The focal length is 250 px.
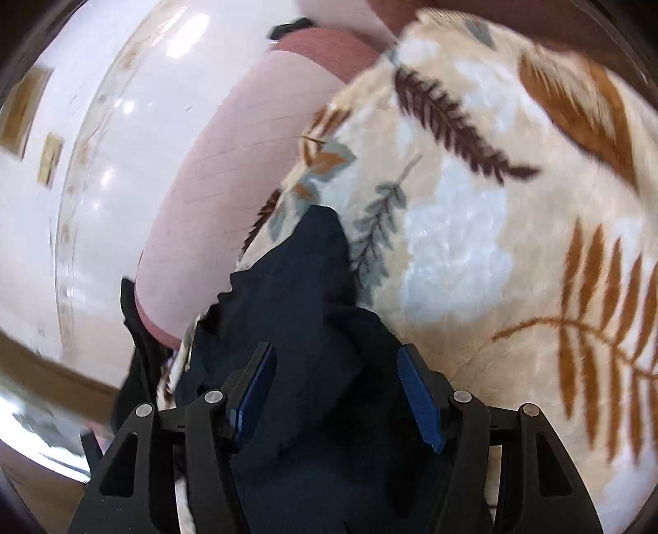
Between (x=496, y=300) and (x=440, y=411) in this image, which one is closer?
(x=440, y=411)

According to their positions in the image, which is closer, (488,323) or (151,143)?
(488,323)

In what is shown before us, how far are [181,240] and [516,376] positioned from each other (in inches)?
21.89

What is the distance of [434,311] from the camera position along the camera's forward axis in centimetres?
15.6

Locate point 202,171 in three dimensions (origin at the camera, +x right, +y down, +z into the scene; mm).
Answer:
(-257, -207, 412)

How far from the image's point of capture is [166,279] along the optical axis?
470mm

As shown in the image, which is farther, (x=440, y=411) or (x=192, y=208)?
(x=192, y=208)

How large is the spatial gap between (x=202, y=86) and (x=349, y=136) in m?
0.53

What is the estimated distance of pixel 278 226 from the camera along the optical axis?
353 millimetres

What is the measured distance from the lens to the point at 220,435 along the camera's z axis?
61mm

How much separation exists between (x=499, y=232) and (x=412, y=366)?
0.344 feet

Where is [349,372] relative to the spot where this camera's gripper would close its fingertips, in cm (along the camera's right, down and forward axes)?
(0.7, 1.5, 0.4)

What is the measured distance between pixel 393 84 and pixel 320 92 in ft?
0.64

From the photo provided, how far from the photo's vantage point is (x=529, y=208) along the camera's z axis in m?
0.12

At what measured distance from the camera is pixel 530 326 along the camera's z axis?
0.11 meters

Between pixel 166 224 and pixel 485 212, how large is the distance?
1.760 ft

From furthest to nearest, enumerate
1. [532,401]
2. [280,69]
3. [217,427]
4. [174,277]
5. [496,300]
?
[174,277] > [280,69] > [496,300] > [532,401] > [217,427]

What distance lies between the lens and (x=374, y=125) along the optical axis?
25.7cm

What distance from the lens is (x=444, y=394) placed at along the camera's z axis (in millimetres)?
75

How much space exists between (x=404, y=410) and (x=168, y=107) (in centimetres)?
80.8

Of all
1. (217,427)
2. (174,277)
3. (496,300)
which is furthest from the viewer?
(174,277)

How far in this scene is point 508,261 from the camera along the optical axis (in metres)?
0.13

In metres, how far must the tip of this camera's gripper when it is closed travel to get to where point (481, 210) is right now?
0.13

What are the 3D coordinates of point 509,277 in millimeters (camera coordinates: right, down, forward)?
(100, -1, 123)

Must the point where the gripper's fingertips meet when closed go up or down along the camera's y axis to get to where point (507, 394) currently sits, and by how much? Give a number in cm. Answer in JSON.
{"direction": "down", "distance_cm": 2.4}

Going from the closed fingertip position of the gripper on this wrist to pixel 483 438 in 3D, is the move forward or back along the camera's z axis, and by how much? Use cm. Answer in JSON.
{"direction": "back", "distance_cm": 7.7}

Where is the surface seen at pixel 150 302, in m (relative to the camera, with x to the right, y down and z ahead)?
(-0.428, 0.053, 0.476)
